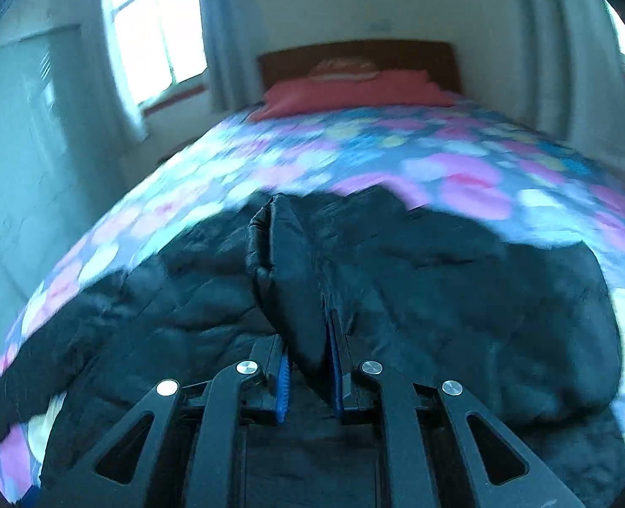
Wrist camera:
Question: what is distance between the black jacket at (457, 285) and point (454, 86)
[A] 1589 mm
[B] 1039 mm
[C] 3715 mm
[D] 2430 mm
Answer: [A] 1589 mm

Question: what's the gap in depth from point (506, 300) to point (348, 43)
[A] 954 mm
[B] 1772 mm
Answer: [A] 954 mm

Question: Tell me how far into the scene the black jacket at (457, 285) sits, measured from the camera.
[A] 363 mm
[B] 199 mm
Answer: [B] 199 mm

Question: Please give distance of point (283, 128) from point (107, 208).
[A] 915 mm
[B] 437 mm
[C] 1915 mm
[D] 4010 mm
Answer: [C] 1915 mm

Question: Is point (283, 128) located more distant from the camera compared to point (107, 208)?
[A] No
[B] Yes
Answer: [A] No

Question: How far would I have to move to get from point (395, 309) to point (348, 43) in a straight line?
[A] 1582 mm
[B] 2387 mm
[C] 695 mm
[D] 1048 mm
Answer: [A] 1582 mm

